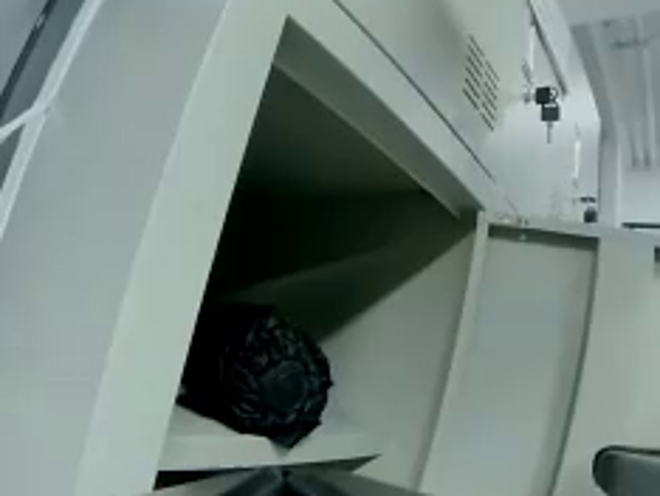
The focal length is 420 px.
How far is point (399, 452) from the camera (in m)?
0.330
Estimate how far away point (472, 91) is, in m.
0.297
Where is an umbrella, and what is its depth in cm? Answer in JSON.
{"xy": [255, 379], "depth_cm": 24.0}
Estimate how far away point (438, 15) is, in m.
0.259
